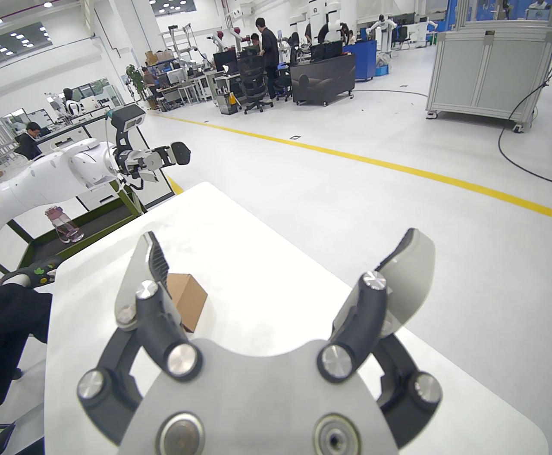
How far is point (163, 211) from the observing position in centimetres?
72.8

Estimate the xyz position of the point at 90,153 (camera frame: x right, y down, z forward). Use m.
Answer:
(-0.421, -0.145, 0.464)

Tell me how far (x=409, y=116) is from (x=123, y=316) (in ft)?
10.598

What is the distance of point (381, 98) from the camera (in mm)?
3147

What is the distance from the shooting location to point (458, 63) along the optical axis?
1.740m

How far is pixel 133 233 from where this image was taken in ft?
2.173

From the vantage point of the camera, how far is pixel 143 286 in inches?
3.18

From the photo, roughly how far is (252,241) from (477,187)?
172.7 centimetres

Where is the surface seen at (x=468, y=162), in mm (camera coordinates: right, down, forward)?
(1629, -436, 1574)

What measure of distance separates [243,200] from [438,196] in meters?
1.457

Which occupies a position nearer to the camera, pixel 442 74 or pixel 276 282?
pixel 276 282

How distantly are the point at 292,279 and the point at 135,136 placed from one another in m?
1.794

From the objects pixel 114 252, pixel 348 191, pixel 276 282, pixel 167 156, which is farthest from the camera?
pixel 348 191

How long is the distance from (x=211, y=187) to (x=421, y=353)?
74.1cm

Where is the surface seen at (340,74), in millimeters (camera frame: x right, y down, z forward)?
(1090, -2185, 3094)

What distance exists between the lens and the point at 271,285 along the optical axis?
0.427 meters

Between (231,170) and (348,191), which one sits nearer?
(348,191)

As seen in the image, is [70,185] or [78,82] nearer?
[70,185]

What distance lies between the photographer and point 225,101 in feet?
12.259

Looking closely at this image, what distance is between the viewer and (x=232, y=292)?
1.422 ft

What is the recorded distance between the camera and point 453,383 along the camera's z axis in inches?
9.60

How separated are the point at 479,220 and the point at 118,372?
1.684 metres

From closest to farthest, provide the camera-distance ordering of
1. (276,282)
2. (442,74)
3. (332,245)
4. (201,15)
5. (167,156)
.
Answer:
(276,282)
(167,156)
(332,245)
(442,74)
(201,15)
